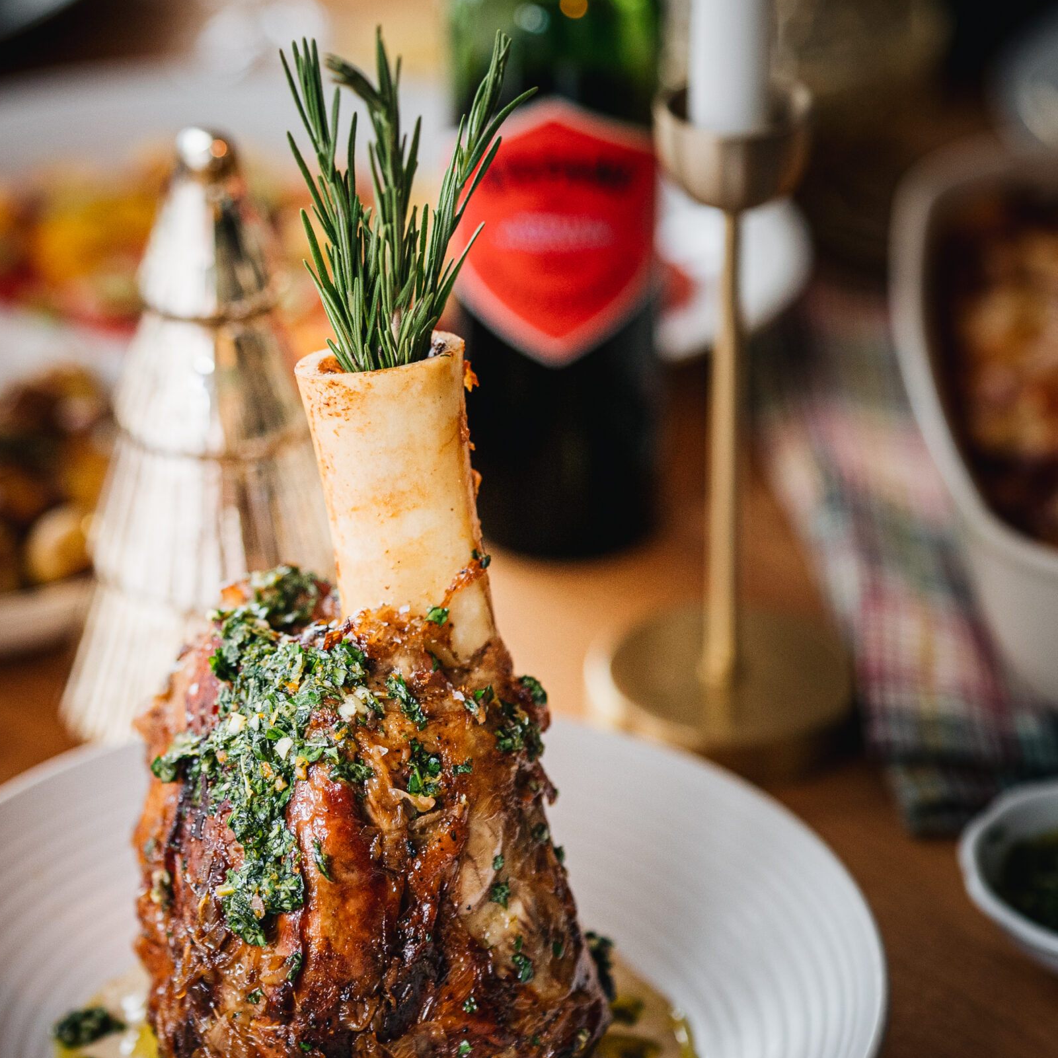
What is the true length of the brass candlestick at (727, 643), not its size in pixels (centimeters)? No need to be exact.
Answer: 21 cm
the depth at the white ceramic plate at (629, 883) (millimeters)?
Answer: 775 mm
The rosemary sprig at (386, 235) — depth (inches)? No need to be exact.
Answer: 25 in
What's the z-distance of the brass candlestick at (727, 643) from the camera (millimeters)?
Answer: 880 mm
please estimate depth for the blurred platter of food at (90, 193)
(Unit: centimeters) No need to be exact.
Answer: 122 cm
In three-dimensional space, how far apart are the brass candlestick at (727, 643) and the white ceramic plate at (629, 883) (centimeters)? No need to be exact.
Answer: 13 cm
